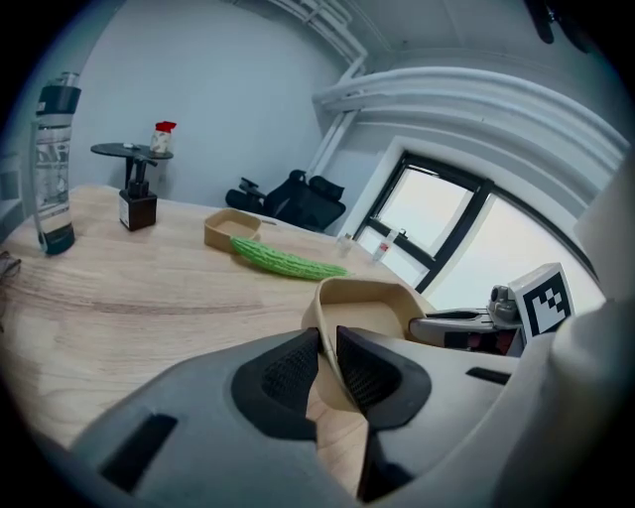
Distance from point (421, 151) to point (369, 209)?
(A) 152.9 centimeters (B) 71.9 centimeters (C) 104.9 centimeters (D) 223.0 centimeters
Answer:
B
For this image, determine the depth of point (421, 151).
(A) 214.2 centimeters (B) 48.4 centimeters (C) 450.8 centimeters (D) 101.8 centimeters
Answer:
D
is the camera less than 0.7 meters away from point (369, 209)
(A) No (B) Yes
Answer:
A
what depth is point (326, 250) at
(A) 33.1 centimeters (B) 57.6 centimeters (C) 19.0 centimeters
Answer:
B
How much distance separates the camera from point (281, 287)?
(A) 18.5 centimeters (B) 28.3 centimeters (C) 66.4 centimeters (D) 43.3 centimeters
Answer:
B
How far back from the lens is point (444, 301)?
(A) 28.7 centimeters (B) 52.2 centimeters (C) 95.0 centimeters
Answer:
C
